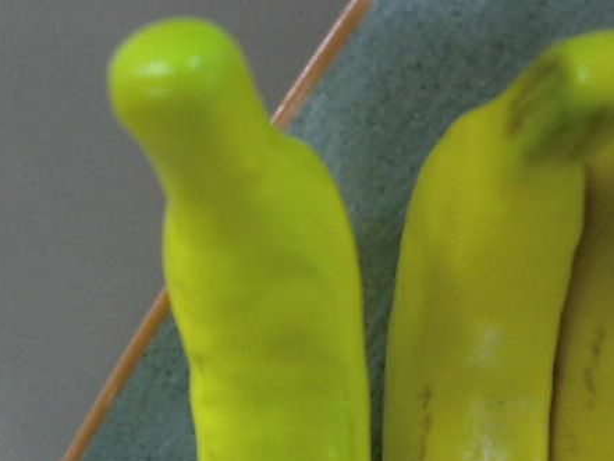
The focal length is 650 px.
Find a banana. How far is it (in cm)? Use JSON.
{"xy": [259, 252], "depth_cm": 10.2}
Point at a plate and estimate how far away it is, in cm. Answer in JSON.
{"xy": [454, 10], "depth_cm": 14.5}
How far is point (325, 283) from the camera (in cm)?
10.6
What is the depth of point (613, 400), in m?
0.130
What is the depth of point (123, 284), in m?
0.220
